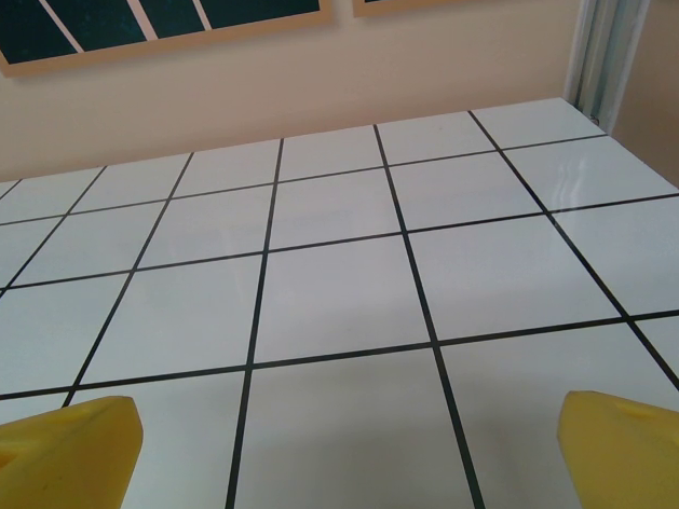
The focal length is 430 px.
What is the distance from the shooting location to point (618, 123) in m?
0.432

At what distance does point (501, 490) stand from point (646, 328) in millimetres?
117

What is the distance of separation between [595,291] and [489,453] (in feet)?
0.386

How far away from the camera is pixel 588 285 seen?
24.0 cm

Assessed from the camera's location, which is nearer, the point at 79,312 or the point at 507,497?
the point at 507,497

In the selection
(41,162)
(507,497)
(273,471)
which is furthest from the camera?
(41,162)

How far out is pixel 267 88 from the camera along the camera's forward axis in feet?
1.458

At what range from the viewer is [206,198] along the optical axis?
0.381 meters

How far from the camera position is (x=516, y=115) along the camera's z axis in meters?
0.425

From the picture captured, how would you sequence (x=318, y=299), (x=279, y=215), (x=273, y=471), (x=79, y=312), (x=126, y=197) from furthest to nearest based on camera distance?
1. (x=126, y=197)
2. (x=279, y=215)
3. (x=79, y=312)
4. (x=318, y=299)
5. (x=273, y=471)

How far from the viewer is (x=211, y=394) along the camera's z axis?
0.218 meters

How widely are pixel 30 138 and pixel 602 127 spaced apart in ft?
2.002

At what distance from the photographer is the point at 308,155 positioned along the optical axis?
41.9cm

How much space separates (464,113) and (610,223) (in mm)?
216

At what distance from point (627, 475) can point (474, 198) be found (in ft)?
0.882

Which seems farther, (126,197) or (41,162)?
(41,162)

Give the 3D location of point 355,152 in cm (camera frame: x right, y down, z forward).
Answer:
(1.6, -9.8, 41.1)

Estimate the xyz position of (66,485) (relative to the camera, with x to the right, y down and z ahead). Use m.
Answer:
(-0.046, 0.039, 0.070)

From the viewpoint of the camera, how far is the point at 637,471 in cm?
6.9

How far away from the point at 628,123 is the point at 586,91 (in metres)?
0.056

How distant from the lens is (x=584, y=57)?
43.6 cm

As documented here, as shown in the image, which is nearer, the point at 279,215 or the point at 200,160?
the point at 279,215

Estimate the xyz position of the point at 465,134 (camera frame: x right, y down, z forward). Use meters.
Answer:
(0.121, -0.115, 0.408)
